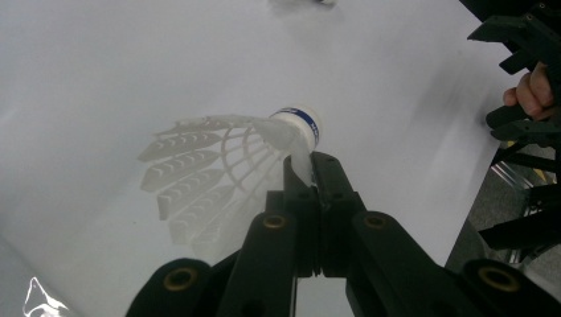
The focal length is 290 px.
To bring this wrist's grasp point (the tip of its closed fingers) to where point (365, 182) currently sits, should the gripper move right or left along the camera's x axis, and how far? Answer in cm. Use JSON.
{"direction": "right", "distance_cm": 7.5}

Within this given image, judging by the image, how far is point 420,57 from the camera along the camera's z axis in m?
0.356

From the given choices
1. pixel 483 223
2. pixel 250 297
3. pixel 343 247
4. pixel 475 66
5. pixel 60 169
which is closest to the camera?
pixel 250 297

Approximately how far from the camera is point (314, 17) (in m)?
0.325

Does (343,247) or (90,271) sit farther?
(90,271)

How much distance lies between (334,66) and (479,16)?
10.68 inches

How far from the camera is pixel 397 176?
298mm

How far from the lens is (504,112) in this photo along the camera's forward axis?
316mm

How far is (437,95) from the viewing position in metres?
0.346

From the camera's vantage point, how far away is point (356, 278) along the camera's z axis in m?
0.072

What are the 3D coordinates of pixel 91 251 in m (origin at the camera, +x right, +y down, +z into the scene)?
(-0.134, 0.066, 0.202)

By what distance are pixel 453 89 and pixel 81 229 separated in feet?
1.357

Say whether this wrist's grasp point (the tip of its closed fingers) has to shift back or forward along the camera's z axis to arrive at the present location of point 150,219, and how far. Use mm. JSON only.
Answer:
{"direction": "forward", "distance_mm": 105}

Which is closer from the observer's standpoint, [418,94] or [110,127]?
[110,127]

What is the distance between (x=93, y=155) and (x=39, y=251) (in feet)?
0.242

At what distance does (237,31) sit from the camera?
0.290 meters

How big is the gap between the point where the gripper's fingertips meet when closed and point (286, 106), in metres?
0.179

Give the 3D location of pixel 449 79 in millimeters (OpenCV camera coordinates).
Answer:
(212, -100, 360)

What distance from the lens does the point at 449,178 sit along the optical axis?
316 millimetres

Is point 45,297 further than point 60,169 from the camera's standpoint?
No

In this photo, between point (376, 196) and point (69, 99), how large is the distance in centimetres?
28.1

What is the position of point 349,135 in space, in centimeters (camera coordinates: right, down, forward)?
(7.1, -2.4, 29.5)

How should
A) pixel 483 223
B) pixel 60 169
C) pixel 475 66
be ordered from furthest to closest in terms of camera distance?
pixel 483 223, pixel 475 66, pixel 60 169

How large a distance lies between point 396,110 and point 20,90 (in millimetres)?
344

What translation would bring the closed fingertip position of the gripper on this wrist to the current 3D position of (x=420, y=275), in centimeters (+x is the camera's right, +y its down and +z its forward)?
(1.7, 1.5, -6.0)

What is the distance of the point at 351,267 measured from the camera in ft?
0.245

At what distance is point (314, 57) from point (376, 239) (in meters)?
0.276
